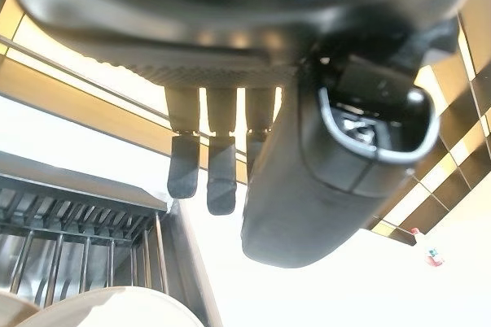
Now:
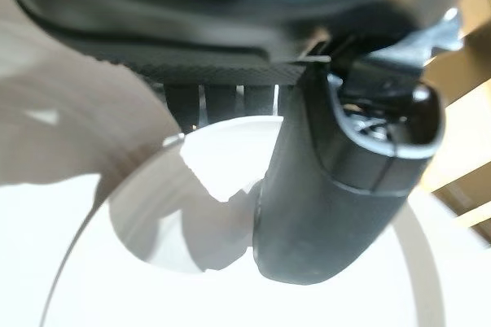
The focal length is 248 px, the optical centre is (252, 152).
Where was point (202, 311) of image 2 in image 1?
out of view
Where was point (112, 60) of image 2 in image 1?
on the gripper
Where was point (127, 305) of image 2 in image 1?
out of view
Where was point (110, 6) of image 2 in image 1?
on the gripper
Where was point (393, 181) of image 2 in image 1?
on the gripper
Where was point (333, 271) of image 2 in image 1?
on the gripper
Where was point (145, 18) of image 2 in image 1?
on the gripper
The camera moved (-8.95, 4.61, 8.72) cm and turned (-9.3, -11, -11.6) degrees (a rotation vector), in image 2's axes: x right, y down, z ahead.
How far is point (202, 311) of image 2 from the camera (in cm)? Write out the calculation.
Same point in image 1: out of view, so can't triangulate
Depth by eye ≈ 11.9 cm
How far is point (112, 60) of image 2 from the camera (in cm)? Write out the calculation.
Same point in image 1: it moves with the camera, so can't triangulate
Depth by eye ≈ 6.4 cm
